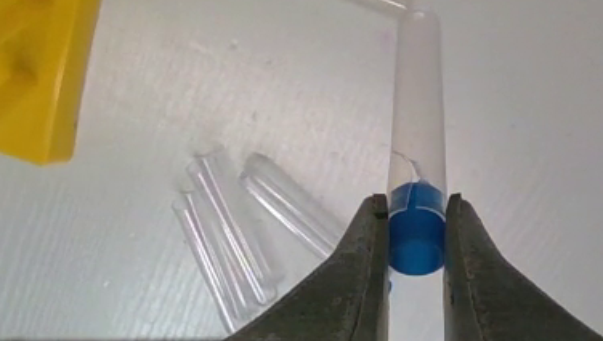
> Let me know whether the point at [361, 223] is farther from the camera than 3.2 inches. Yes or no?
yes
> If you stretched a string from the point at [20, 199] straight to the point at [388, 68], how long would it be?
Roughly 16.6 centimeters in a straight line.
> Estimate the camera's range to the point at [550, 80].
Around 25.5 centimeters.
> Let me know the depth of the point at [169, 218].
Depth: 31.1 centimeters.
